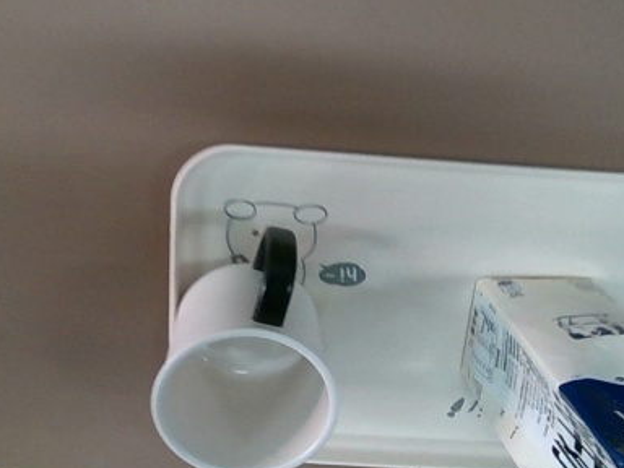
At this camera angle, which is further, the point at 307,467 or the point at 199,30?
the point at 307,467

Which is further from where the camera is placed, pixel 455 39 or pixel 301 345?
pixel 455 39

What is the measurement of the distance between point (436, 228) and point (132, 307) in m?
0.192

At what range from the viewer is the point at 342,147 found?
0.360 m

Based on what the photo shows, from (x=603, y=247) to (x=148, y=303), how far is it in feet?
0.916

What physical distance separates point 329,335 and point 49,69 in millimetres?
229

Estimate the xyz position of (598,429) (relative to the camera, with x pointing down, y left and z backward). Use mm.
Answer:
(84, -121, -279)

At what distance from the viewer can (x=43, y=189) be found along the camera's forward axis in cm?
35.0

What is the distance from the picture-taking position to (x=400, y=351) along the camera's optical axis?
41.4 cm

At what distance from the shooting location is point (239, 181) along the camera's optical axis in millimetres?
358

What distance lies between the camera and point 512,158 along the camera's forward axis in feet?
1.220

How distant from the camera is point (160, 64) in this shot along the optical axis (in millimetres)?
331

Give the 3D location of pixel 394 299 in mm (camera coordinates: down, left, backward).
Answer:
(41, -50, -398)

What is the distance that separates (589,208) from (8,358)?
372 millimetres

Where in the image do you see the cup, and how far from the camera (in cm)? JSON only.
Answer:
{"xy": [242, 376], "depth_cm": 40.6}

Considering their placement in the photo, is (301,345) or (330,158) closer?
(301,345)

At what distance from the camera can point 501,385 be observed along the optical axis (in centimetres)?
37.2

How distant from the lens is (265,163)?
1.167 feet
